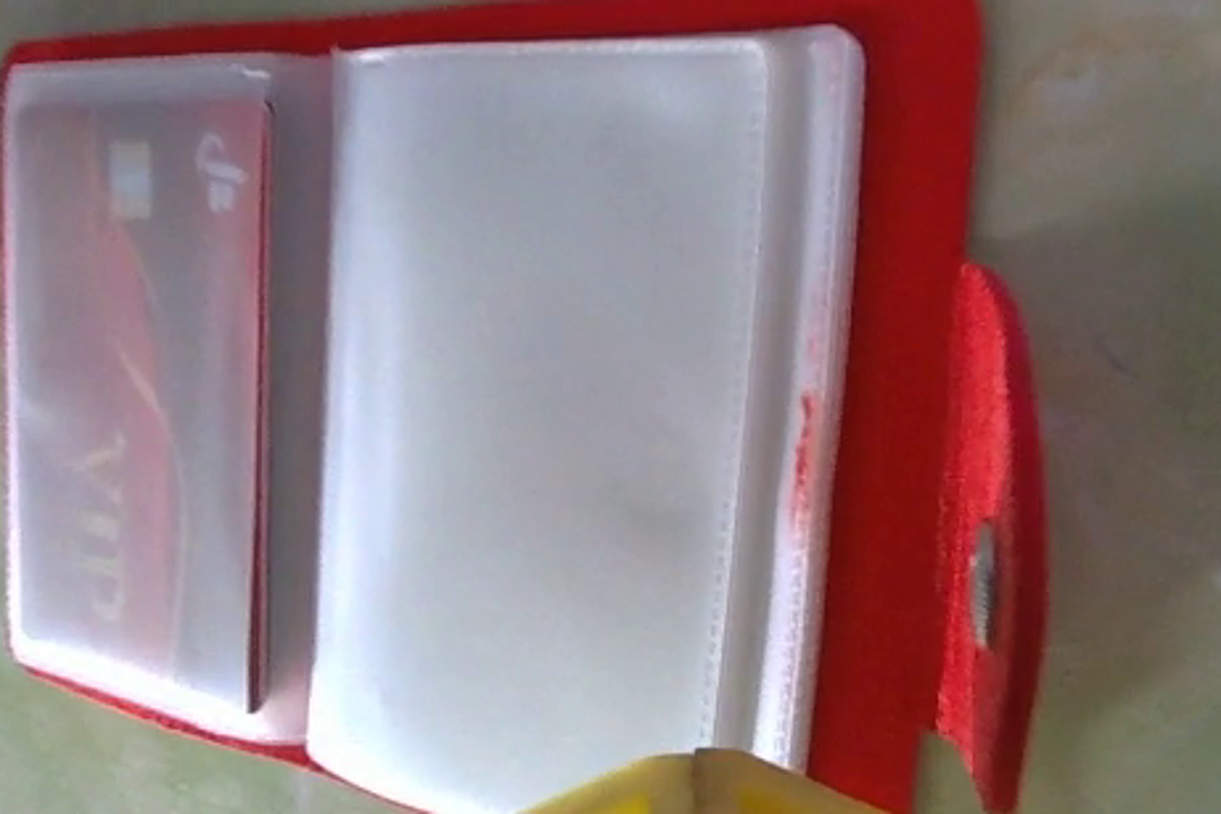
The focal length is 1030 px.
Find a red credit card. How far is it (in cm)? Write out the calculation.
Pixel: (136, 196)
Opposite edges: (133, 666), (139, 103)
Span in the image = sqrt((139 - 133)^2 + (666 - 103)^2) = 563 px
Actual span ≈ 8.4 cm
Distance = focal length * actual span / span in the image = 1030 * 8.4 / 563 = 15.4 cm
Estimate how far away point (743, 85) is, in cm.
10.9
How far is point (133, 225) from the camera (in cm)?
15.2
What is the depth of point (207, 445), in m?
0.15
